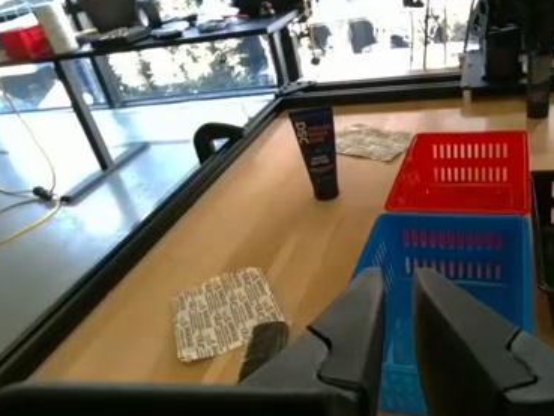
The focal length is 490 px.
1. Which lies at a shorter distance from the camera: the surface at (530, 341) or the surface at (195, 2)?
surface at (530, 341)
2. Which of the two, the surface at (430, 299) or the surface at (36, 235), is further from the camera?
surface at (36, 235)
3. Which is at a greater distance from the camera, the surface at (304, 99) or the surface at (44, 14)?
surface at (44, 14)
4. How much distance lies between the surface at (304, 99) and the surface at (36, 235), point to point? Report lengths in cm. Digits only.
219.4
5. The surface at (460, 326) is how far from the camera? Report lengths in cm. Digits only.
7.2
